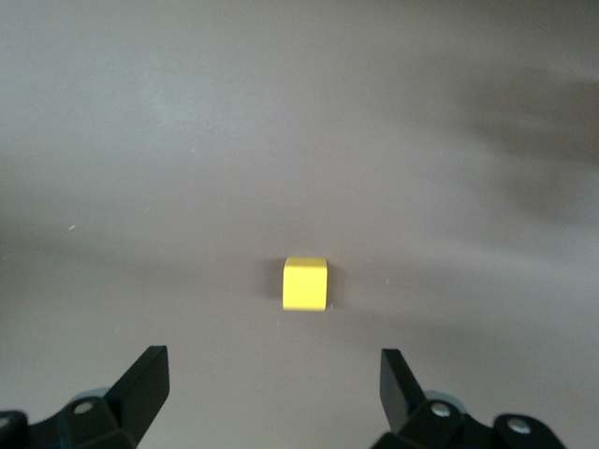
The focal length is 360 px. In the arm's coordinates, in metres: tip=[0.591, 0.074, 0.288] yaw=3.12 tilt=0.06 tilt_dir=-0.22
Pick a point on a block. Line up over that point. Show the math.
Block: at (304, 273)
Spot straight below the gripper: (305, 249)
Offset right in the image ≈ 0.001 m
Offset up in the image ≈ -0.019 m
Image right, in the arm's axes = (cos(yaw), sin(yaw)) = (cos(3.12), sin(3.12)) = (-1.000, 0.022)
Image up, in the arm's axes = (-sin(yaw), cos(yaw)) = (-0.022, -1.000)
Move = offset right × image right + offset up × image up = 0.001 × (-1.000, 0.022) + (-0.019) × (-0.022, -1.000) = (-0.001, 0.019) m
Target = tip + move = (0.591, 0.074) + (-0.001, 0.019) = (0.590, 0.093) m
Length of the move = √((-0.001)² + 0.019²) = 0.019 m
Lined up to begin with (within 0.02 m)? 0.019 < 0.02, so yes
